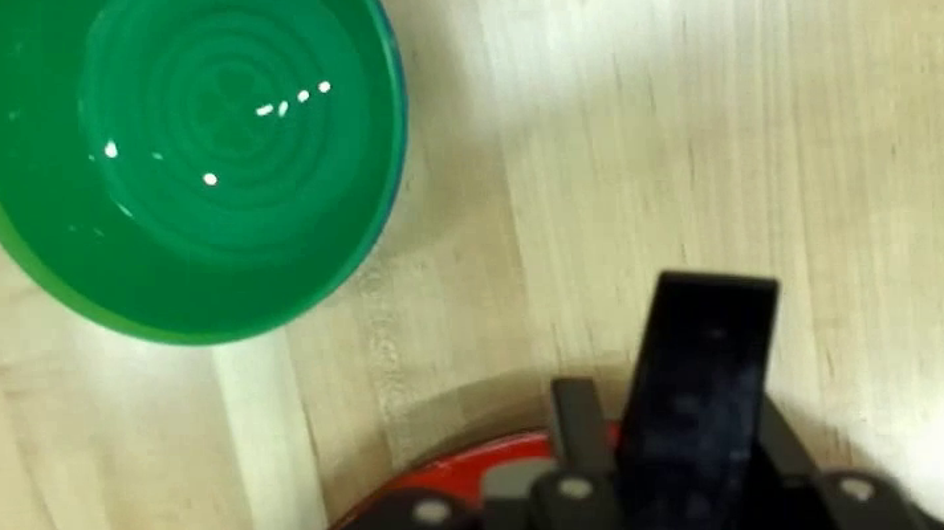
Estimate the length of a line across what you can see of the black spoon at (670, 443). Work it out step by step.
Actual size ~ 2.0 cm
Endpoints: (620, 434), (749, 458)
Apparent size = sqrt((749 - 620)**2 + (458 - 434)**2) = 131 px
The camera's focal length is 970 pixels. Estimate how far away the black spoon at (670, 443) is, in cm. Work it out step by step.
Distance from the camera = focal length * actual size / apparent size = 970 * 2.0 / 131 = 14.8 cm
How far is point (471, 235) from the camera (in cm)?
29.7
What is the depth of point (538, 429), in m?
0.308
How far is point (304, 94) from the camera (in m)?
0.282
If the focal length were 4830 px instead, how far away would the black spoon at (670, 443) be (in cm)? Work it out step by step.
Distance from the camera = focal length * actual size / apparent size = 4830 * 2.0 / 131 = 73.7 cm
